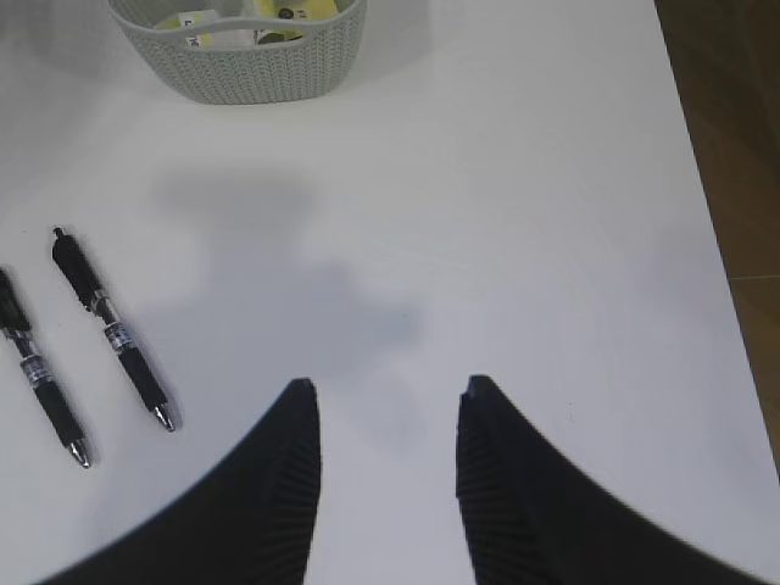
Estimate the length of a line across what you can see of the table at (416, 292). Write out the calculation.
True span ≈ 44.8 cm
Opposite edges: (20, 292), (729, 292)
Span in the image = 729 - 20 = 709 px
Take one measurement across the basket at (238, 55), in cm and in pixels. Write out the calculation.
True span ≈ 13.1 cm
Opposite edges: (138, 52), (357, 52)
Span in the image = 357 - 138 = 219 px
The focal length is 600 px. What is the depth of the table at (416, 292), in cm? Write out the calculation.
Distance = focal length × true span / span in the image = 600 × 44.8 / 709 = 37.9 cm
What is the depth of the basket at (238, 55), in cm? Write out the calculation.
Distance = focal length × true span / span in the image = 600 × 13.1 / 219 = 35.9 cm
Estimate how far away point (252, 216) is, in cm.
39.2
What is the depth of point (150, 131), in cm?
40.6
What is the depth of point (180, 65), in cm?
35.2
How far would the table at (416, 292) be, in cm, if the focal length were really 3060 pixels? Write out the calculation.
Distance = focal length × true span / span in the image = 3060 × 44.8 / 709 = 193.4 cm
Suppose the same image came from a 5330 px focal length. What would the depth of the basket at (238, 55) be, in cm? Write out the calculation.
Distance = focal length × true span / span in the image = 5330 × 13.1 / 219 = 318.8 cm
